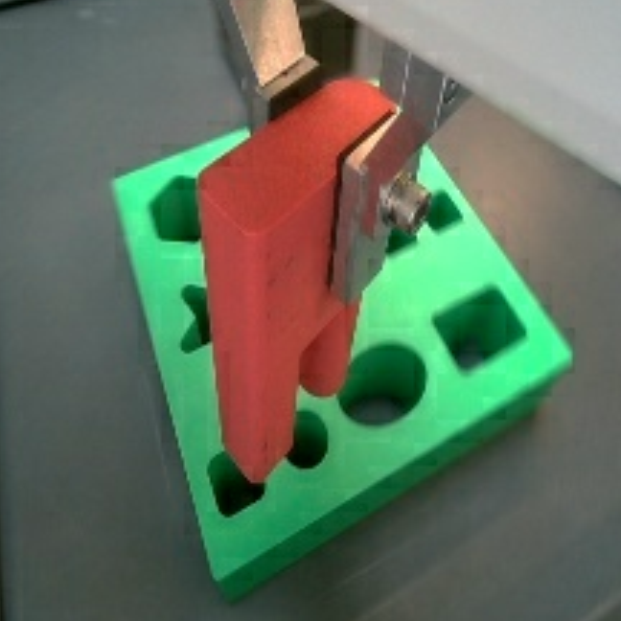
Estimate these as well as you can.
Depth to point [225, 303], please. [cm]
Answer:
Close to 12.4 cm.
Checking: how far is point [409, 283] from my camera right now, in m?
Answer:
About 0.295 m.
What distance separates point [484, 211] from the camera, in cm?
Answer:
39.5 cm.
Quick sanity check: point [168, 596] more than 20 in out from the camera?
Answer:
no
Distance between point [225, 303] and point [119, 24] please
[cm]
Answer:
roughly 48.8 cm
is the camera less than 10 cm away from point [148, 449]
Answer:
no
